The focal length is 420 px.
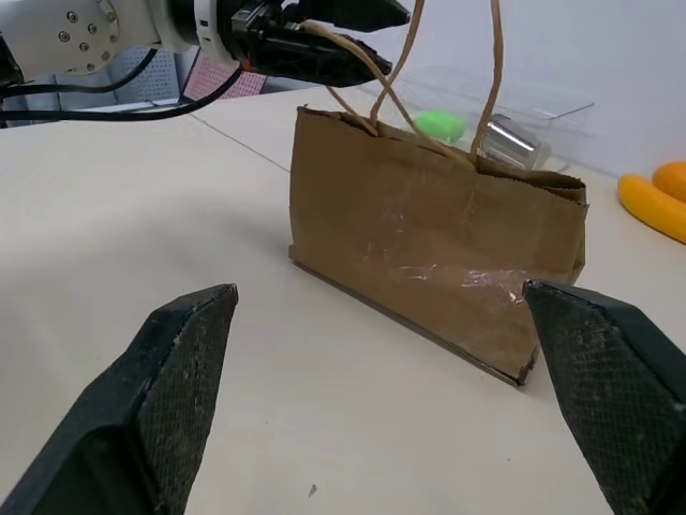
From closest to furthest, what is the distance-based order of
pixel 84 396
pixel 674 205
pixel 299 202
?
pixel 84 396 → pixel 299 202 → pixel 674 205

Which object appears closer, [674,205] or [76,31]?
[76,31]

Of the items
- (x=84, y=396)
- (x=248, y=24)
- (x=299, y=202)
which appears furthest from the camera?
(x=299, y=202)

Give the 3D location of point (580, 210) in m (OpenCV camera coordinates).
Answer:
(0.134, -0.027, 0.230)

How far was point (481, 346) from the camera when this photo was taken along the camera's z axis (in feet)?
0.92

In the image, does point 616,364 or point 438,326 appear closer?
point 616,364

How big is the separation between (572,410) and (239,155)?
0.53 metres

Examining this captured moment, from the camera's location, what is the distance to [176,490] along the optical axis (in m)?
0.07

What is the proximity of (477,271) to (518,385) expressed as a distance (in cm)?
7.8

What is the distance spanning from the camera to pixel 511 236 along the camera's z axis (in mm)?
255

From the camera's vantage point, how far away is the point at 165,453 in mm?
64

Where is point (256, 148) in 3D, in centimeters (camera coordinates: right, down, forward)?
(-11.1, -15.3, 57.8)

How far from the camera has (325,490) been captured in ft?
0.67

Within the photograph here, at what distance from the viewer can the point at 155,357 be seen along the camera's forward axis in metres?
0.07

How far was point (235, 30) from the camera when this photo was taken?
0.24 m

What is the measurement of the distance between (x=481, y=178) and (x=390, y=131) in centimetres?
6.8

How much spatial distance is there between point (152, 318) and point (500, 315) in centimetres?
24.0

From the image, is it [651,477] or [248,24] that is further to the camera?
[248,24]

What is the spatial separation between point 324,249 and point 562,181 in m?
0.17

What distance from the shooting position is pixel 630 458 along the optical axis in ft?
0.22

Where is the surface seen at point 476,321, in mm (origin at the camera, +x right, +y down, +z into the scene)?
(93, 41, 281)

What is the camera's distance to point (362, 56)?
0.24 m

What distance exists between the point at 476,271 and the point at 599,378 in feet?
0.68
